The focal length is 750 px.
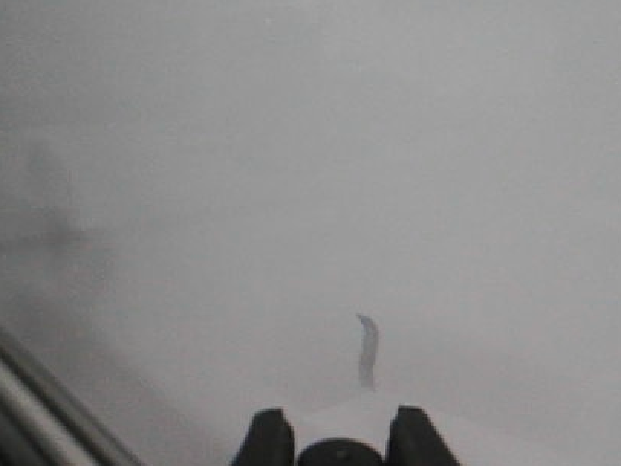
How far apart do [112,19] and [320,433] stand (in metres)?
0.24

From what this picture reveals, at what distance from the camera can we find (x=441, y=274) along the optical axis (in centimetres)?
24.2

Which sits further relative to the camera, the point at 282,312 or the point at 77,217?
the point at 77,217

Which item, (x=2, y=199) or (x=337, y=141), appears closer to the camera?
(x=337, y=141)

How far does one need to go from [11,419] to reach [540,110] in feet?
1.87

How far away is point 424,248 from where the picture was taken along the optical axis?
24.7cm

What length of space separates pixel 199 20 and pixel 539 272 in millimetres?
203

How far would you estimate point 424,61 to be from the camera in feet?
0.78

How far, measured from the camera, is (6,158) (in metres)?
0.56

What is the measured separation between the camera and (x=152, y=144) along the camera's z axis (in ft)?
1.26

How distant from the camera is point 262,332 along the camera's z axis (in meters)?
0.33

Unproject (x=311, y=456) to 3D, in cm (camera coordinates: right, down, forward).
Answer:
(0.0, 3.1, 10.3)

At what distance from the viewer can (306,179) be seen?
29.5 cm

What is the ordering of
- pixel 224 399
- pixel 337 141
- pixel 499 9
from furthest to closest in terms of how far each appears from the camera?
pixel 224 399, pixel 337 141, pixel 499 9

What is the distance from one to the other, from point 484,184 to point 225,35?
0.502 feet

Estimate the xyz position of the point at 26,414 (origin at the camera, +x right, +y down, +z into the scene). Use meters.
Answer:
(-0.217, 0.139, 0.581)

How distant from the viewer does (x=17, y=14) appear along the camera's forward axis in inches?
19.96
